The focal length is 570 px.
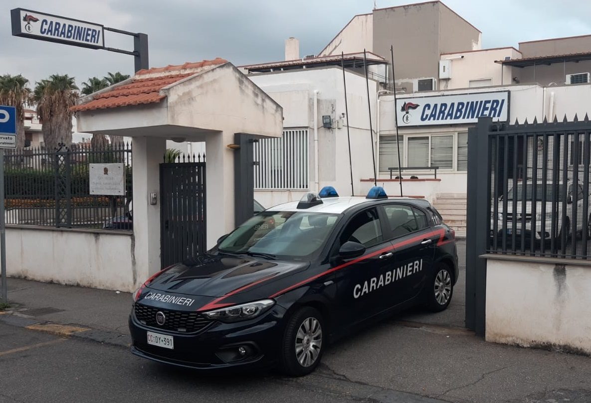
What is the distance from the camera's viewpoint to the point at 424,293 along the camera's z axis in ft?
23.1

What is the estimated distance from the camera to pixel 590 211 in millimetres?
5473

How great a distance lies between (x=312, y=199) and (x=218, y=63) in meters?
3.25

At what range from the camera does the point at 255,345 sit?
4.79 m

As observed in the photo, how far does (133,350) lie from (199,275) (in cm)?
92

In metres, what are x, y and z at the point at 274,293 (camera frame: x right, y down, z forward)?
(-0.19, 0.81, 4.99)

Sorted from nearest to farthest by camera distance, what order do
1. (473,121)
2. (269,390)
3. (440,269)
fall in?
1. (269,390)
2. (440,269)
3. (473,121)

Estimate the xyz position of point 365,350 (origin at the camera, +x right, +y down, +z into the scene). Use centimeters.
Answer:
(73, 156, 592)

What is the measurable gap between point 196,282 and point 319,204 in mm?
2014

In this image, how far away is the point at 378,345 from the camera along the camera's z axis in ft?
20.0

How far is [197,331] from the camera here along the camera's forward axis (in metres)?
4.80

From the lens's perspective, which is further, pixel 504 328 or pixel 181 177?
pixel 181 177

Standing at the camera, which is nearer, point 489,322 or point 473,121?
point 489,322

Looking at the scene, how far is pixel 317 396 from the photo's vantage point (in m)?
4.77

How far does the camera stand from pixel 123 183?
9398mm

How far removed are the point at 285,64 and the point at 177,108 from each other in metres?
18.7

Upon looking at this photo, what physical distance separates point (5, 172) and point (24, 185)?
63 cm

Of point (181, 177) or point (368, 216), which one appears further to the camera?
point (181, 177)

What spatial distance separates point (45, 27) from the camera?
10.6m

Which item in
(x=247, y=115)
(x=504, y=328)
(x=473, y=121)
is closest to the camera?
(x=504, y=328)

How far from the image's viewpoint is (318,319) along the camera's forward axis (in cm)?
533

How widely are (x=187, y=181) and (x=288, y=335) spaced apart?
15.2 feet

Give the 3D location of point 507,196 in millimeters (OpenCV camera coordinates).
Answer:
(2232, -58, 5984)
